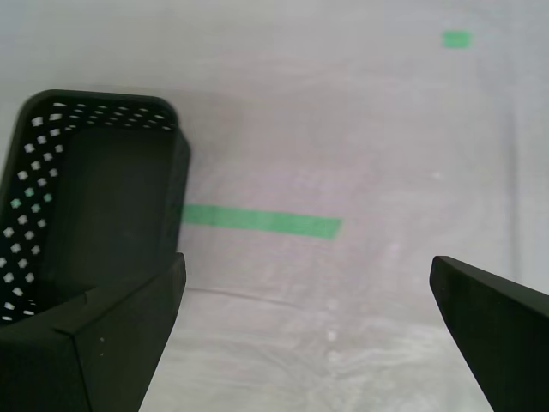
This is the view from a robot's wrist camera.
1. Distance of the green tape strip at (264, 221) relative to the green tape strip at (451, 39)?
Estimated: 0.272 meters.
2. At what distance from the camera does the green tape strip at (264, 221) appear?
Its depth is about 0.311 meters.
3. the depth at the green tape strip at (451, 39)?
The camera is 0.343 meters from the green tape strip at (451, 39).
